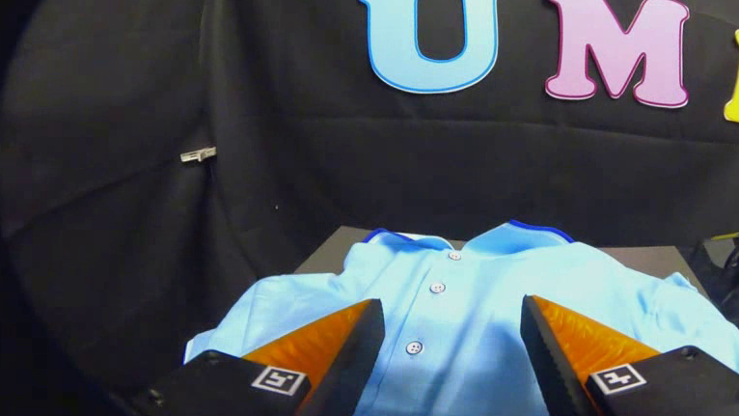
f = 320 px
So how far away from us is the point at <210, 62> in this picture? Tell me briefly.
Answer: Maybe 753 millimetres.
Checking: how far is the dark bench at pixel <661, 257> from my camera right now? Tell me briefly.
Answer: 229 millimetres or so.
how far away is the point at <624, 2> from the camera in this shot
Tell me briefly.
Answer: 371 millimetres.
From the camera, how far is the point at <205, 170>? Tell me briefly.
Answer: Around 879 millimetres.
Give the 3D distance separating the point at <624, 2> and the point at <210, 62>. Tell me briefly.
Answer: That's roughly 1100 millimetres.
